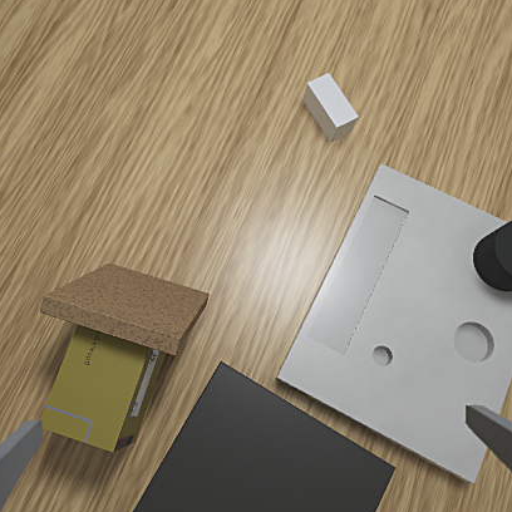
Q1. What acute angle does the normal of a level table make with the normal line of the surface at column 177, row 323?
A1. about 64 deg

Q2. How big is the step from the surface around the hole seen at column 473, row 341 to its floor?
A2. about 0.3in

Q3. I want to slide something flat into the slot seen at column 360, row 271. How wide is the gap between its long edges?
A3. about 1.1in

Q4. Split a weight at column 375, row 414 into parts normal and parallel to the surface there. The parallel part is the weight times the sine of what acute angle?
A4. about 0 deg

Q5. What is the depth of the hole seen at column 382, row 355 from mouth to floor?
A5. about 0.4in

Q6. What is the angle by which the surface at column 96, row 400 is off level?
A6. about 0 deg

